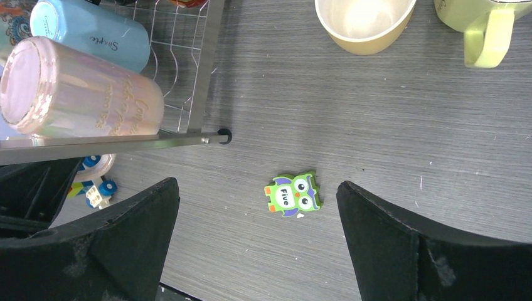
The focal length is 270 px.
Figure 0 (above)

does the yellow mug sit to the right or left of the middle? Right
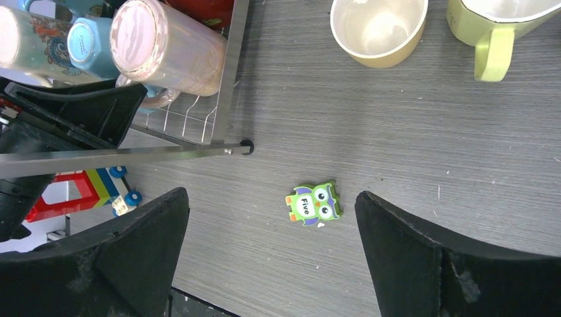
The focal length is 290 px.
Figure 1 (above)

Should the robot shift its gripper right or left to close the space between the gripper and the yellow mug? Right
